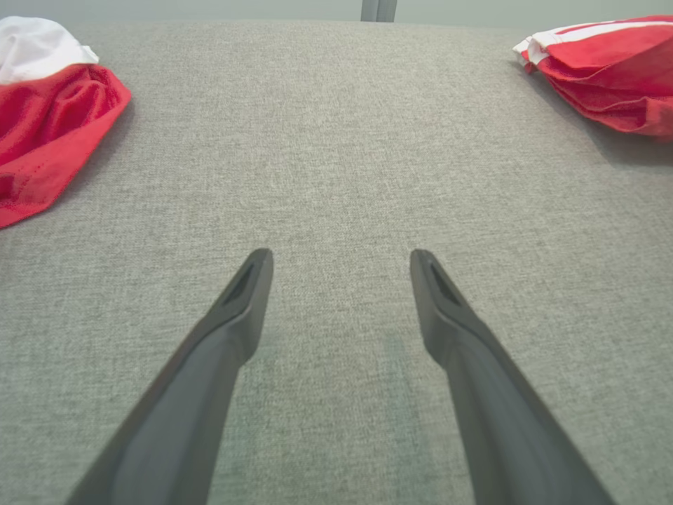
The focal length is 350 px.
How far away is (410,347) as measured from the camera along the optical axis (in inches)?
5.22

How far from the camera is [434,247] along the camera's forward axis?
157mm

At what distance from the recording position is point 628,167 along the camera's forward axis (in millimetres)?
203

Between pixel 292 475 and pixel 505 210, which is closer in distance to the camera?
pixel 292 475

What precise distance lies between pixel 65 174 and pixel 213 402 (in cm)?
14.4

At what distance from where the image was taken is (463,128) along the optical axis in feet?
0.694

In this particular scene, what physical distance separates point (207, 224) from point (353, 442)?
0.107 m

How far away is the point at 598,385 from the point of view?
13.3 centimetres

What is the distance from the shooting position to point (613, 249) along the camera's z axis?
166 millimetres

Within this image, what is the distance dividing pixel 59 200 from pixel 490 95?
271mm

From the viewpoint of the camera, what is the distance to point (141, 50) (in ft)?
0.846

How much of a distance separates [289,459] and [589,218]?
180 millimetres

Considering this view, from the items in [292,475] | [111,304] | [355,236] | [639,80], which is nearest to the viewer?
[292,475]

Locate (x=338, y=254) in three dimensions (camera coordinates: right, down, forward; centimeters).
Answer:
(0.1, 0.1, 15.1)

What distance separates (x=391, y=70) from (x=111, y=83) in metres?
0.192

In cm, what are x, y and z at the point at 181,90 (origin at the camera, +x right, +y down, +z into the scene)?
(-10.2, -10.6, 21.8)

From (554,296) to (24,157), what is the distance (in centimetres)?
24.4

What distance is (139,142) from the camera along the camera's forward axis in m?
0.182

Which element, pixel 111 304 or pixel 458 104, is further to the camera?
pixel 458 104

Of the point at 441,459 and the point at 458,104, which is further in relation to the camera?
the point at 458,104

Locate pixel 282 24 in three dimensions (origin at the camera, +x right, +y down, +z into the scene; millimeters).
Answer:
(-51, -214, 310)

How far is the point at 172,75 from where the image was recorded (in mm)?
231

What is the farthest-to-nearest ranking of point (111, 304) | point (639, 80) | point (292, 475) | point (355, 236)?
point (639, 80) → point (355, 236) → point (111, 304) → point (292, 475)
